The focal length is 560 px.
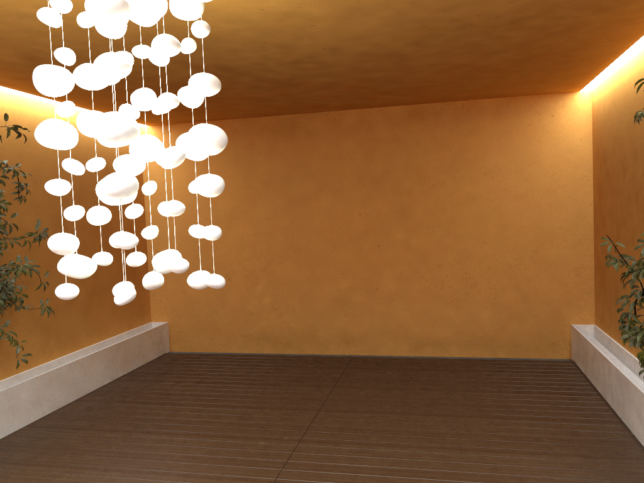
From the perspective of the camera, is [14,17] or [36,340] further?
[36,340]

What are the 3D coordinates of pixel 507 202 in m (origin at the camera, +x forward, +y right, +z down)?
(6.40, 2.13, -0.45)

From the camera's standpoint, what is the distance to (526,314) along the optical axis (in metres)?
6.43

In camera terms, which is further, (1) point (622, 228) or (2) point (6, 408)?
(1) point (622, 228)

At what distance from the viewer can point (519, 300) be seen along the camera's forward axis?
6.44 metres

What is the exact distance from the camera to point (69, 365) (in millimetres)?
5489

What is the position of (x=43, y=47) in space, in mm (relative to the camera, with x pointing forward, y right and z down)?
(3868, -1930, -1345)

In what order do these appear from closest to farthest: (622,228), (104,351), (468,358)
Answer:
(622,228) → (104,351) → (468,358)

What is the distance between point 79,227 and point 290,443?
3447 mm

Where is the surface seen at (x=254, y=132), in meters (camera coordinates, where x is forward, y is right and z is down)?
(7.01, -0.85, -1.37)

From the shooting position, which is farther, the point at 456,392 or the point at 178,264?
the point at 456,392

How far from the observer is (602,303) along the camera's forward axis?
19.4ft

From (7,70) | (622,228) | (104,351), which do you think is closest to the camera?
(7,70)

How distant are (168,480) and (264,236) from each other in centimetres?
371

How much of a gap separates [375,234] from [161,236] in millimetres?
2847

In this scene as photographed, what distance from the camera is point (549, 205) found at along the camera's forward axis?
20.7 feet

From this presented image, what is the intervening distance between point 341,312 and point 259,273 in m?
1.17

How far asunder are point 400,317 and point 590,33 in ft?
12.4

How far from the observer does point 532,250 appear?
6368 millimetres

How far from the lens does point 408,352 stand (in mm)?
6753

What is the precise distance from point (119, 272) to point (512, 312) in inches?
185

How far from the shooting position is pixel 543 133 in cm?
627

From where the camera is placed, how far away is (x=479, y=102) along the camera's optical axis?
640 cm
